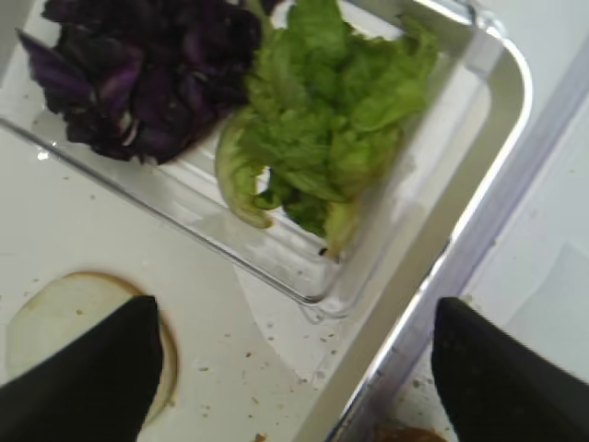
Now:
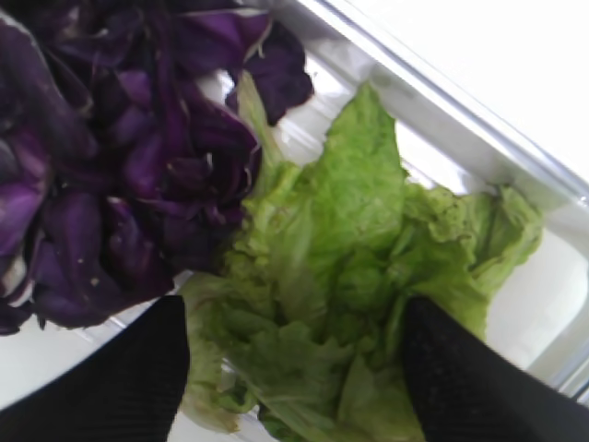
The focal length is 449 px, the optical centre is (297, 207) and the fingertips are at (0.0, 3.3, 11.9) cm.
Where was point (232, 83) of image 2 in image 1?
out of view
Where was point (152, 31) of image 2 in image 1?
out of view
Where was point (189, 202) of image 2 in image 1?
[222, 64]
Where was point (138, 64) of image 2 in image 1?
out of view
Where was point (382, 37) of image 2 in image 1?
out of view
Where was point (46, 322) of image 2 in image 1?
[144, 159]
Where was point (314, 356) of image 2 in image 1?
[303, 128]
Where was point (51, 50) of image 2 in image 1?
out of view
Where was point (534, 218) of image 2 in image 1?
[426, 31]
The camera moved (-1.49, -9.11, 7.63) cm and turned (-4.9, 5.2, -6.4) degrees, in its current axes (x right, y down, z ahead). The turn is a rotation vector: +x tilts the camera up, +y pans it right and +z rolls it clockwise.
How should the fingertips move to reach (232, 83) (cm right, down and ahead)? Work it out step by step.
Same point in image 1: out of view, so can't triangulate
Depth ≈ 13.4 cm
Right of the camera = (x - centre x) * depth / focal length = (232 - 297) * 13.4 / 449 = -1.9 cm
Down from the camera = (y - centre y) * depth / focal length = (83 - 207) * 13.4 / 449 = -3.7 cm
From the fingertips = (right, down, depth) - fingertips = (-1.9, -3.7, 13.4) - (0.0, 3.3, 11.9) = (-1.9, -7.0, 1.5) cm
Would closing now pinch that exact spot? no
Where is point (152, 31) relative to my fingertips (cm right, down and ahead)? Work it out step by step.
Same point in image 1: out of view, so can't triangulate
Depth ≈ 11.4 cm
Right of the camera = (x - centre x) * depth / focal length = (152 - 297) * 11.4 / 449 = -3.7 cm
Down from the camera = (y - centre y) * depth / focal length = (31 - 207) * 11.4 / 449 = -4.5 cm
From the fingertips = (right, down, depth) - fingertips = (-3.7, -4.5, 11.4) - (0.0, 3.3, 11.9) = (-3.7, -7.8, -0.5) cm
Would closing now pinch that exact spot? no
